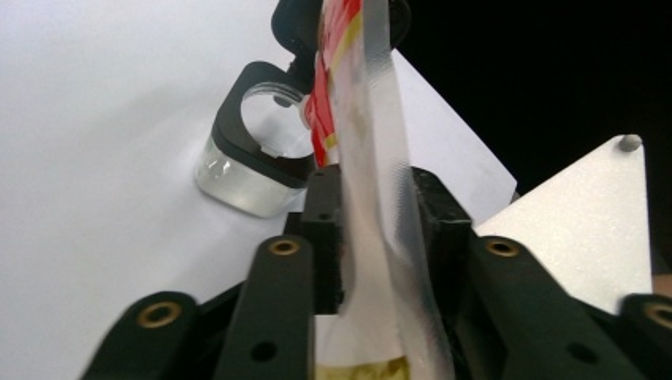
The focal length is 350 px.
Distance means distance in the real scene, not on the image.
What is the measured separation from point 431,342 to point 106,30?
323mm

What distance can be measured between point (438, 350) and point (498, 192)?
16.75 inches

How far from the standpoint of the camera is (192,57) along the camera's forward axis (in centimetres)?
30.0

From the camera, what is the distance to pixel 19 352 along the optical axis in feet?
0.59

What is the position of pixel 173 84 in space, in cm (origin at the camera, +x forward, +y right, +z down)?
(28.1, -13.4, -8.7)

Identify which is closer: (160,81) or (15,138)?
(15,138)

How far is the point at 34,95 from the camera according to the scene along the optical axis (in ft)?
0.75

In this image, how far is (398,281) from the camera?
0.258 ft

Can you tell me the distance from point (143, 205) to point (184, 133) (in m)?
0.07

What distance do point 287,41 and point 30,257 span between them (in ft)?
0.66

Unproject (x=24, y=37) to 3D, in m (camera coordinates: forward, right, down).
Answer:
(0.238, -0.217, -0.106)

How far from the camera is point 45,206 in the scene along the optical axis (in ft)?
0.68

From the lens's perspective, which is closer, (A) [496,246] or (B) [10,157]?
(A) [496,246]

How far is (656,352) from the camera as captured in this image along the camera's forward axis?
2.18 inches

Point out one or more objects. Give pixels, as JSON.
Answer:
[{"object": "packet", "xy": [370, 189]}]

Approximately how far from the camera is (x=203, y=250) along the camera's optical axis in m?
0.24

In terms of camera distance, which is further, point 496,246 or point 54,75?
point 54,75

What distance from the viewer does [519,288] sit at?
6.3 centimetres
